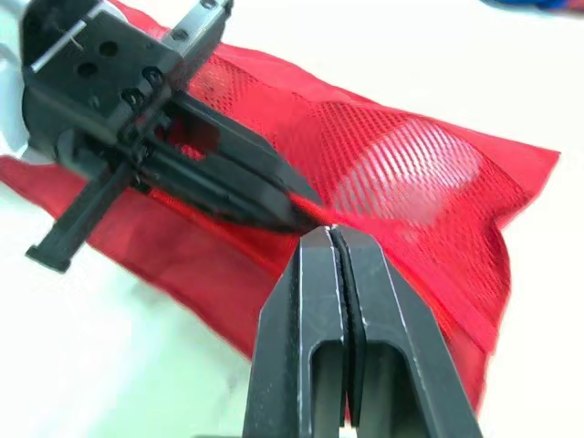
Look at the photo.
the surface at (362, 406) camera range - 63 mm.
camera proximity the surface at (342, 334) vs the surface at (154, 349) - The surface at (342, 334).
further back: the surface at (519, 232) or the surface at (86, 64) - The surface at (519, 232).
line length the surface at (86, 64) to the surface at (55, 66) - 8 mm.
the surface at (55, 66) depth (from camera) - 105 mm.
distance from camera to the surface at (3, 140) - 119 mm.
the surface at (519, 232) distance from the surface at (154, 349) - 183 mm.
